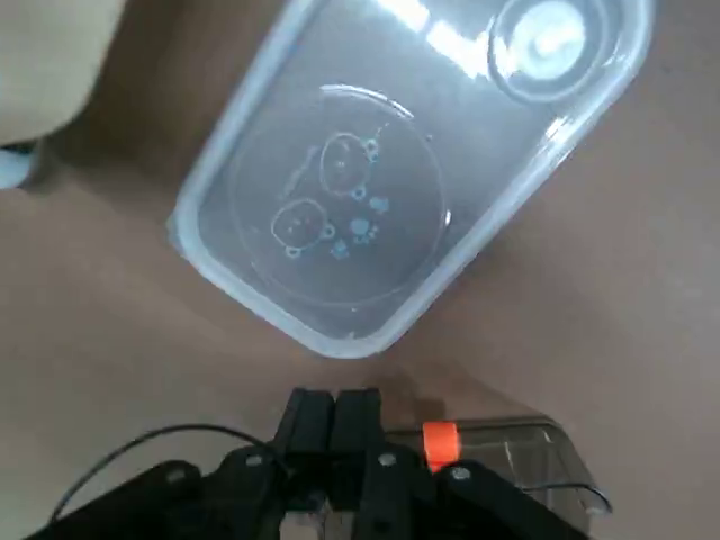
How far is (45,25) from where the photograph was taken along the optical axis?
0.096 m

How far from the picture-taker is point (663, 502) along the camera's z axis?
9.05 inches

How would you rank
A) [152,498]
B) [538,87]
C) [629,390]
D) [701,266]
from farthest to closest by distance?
[629,390] > [701,266] > [538,87] > [152,498]

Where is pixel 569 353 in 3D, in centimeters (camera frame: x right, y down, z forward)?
(9.6, 3.7, 20.2)

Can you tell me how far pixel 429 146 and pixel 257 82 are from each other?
72 millimetres

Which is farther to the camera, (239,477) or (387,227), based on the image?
(387,227)

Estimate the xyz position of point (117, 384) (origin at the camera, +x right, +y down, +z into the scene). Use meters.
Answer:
(-0.129, 0.058, 0.227)

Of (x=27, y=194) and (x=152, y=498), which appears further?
(x=27, y=194)

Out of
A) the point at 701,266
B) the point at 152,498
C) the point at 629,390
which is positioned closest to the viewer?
the point at 152,498

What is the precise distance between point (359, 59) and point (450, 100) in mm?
38

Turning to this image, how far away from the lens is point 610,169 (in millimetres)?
171

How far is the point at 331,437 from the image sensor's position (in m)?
0.118

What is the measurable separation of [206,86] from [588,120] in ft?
0.488

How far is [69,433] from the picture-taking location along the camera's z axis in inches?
9.54

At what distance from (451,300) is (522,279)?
0.105 ft

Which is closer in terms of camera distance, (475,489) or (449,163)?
(475,489)

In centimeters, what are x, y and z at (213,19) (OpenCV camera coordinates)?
(-5.6, -9.6, 16.2)

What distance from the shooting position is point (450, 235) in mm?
184

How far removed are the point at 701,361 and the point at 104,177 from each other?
0.281m

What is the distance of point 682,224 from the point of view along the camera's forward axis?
177mm

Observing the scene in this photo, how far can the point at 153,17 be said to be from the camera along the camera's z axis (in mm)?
163

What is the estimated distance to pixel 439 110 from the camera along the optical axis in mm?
167

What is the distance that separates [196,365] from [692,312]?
233mm
